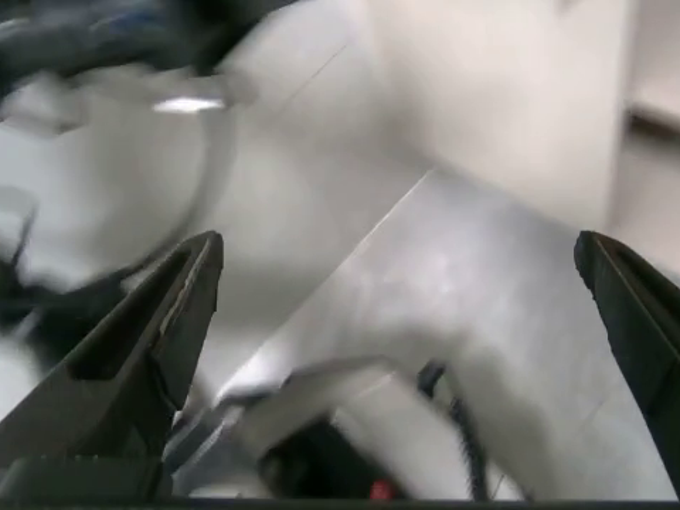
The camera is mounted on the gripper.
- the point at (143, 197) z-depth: 684 millimeters
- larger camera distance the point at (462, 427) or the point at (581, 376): the point at (581, 376)
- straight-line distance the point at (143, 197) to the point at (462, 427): 544 millimeters
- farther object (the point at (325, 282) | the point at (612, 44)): the point at (325, 282)
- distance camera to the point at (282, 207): 829 millimeters
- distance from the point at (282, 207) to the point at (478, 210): 381 millimeters
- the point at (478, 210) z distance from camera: 897 millimeters
